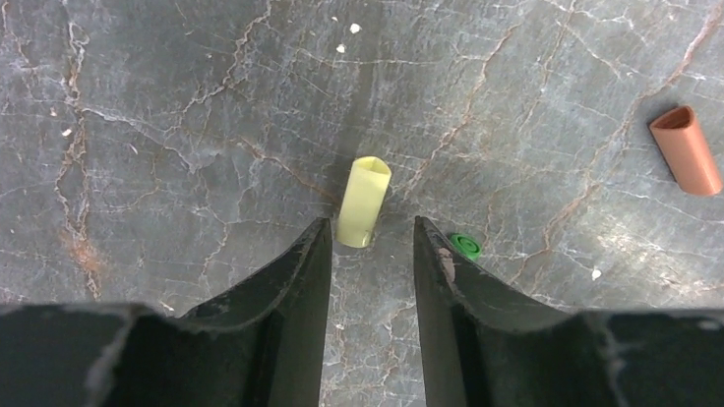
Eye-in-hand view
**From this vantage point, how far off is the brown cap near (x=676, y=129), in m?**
approx. 0.131 m

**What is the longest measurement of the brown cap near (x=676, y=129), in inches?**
approx. 1.2 in

